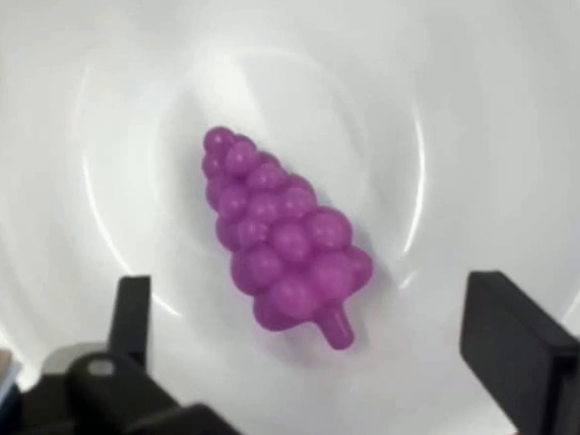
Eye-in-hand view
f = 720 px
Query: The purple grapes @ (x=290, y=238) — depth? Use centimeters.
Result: 23.9 cm.
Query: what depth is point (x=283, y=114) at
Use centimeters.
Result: 26.8 cm.
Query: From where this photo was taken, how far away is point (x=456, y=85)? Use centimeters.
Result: 25.2 cm.
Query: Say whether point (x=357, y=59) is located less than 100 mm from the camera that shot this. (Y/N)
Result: N.
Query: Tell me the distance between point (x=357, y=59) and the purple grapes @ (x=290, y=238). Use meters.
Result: 0.072 m.
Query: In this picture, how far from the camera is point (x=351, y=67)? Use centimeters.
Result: 26.5 cm.
